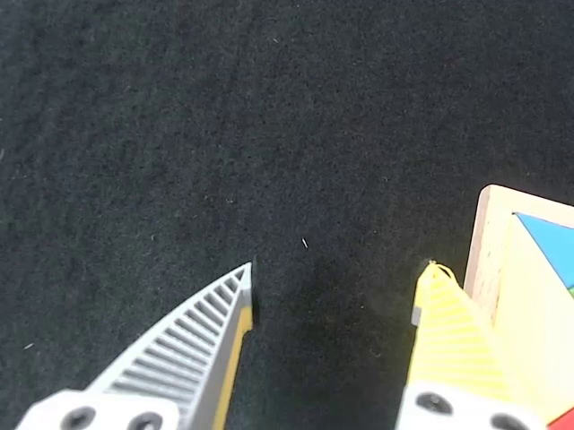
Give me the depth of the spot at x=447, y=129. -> 18 cm
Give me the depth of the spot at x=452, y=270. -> 17 cm
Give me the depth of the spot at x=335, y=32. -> 20 cm
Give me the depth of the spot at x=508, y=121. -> 19 cm
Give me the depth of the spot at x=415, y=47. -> 19 cm
